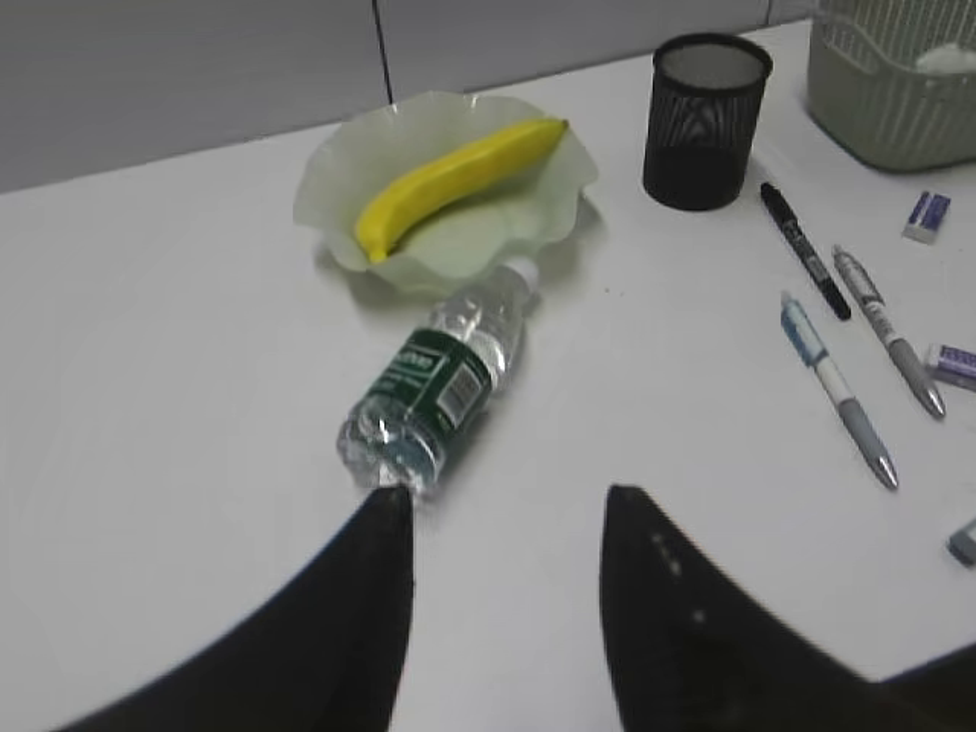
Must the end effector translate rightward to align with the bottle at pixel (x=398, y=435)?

No.

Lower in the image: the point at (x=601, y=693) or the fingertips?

In the image, the point at (x=601, y=693) appears lower than the fingertips.

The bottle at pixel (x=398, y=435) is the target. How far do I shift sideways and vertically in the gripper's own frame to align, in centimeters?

You'd move 5.0 cm left and 10.7 cm down.

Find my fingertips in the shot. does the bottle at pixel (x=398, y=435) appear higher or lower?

In the shot, the bottle at pixel (x=398, y=435) appears higher than the fingertips.

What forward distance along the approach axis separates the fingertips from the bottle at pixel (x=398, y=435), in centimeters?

Estimated 23.6 cm.

